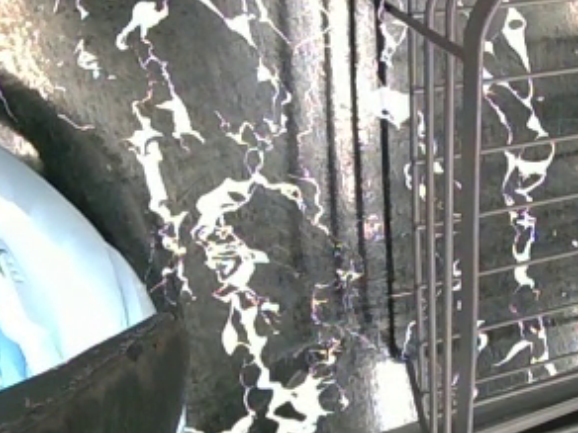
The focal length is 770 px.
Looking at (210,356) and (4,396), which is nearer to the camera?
(4,396)

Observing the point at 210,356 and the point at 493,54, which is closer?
the point at 493,54

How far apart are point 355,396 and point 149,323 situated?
0.26 metres

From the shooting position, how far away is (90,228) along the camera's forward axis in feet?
0.91

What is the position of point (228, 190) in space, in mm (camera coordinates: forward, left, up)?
(326, 24, 10)

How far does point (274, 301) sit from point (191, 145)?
0.08 m

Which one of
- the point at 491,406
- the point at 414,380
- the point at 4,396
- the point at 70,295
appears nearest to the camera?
the point at 4,396

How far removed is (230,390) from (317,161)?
11.8 centimetres

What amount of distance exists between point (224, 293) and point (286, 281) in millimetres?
27

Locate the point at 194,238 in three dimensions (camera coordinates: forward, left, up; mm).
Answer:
(332, 38, -9)

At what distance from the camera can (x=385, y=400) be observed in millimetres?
392

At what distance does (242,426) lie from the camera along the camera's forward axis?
37.8cm

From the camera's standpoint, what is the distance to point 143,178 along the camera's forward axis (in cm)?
31.7

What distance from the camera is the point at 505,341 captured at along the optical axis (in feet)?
1.29

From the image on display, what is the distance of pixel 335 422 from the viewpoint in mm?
391

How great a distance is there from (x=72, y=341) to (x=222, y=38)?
124 mm

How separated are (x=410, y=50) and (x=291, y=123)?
5.7 centimetres

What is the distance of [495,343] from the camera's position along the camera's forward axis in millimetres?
392

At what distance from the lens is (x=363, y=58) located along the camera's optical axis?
315 millimetres

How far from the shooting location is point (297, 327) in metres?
0.36

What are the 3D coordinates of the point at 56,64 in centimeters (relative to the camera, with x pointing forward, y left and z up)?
(29.4, 8.1, 5.4)

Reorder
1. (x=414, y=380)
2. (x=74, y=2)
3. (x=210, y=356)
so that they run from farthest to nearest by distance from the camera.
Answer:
1. (x=414, y=380)
2. (x=210, y=356)
3. (x=74, y=2)
